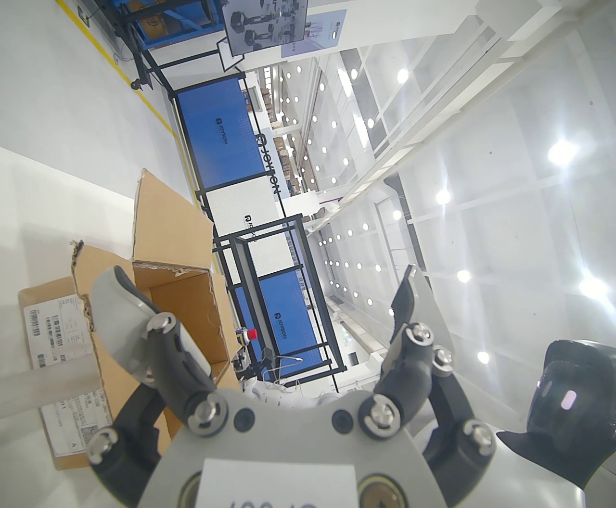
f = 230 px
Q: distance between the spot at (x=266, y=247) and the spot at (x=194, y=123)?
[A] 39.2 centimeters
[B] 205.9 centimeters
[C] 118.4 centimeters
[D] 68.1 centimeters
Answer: B
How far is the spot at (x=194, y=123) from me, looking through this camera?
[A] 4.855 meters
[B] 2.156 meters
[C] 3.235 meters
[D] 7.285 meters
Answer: C
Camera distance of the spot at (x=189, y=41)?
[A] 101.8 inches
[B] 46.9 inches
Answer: A
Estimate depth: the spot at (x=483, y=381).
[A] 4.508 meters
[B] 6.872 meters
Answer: A
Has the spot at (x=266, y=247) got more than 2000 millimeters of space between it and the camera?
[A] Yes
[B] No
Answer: A
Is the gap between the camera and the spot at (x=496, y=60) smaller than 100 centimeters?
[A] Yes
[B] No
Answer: B
